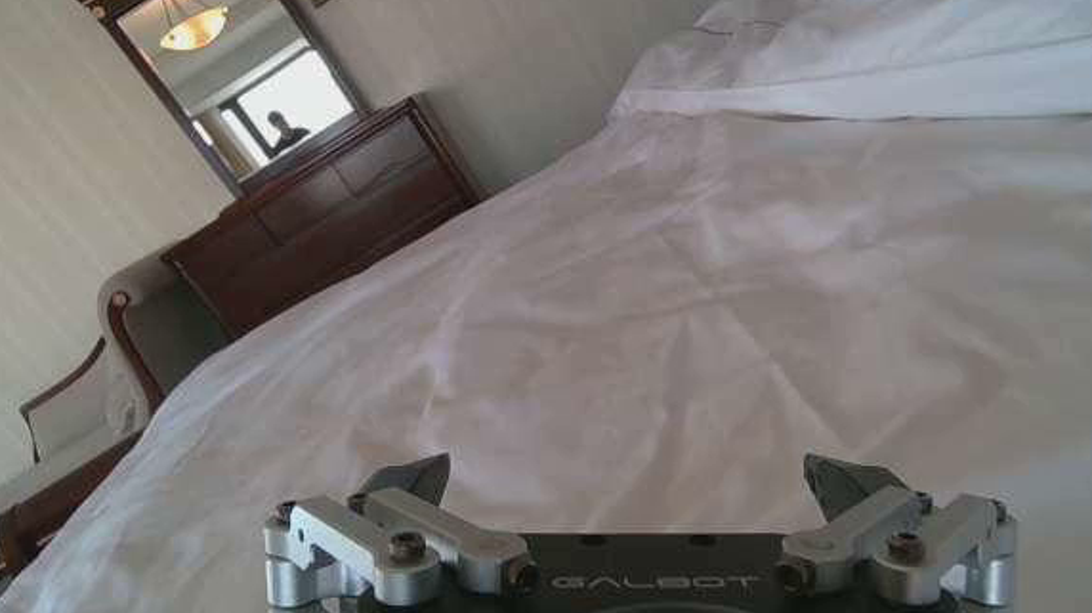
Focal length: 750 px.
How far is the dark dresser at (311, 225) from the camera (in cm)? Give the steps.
Real size: about 116.5 cm
Edges: (198, 295), (449, 142)
Apparent size = sqrt((449 - 198)^2 + (295 - 142)^2) = 294 px
Depth = focal length * real size / apparent size = 750 * 116.5 / 294 = 297.2 cm
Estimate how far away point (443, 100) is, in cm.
330.6
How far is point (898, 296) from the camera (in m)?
0.418
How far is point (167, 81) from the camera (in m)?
3.097
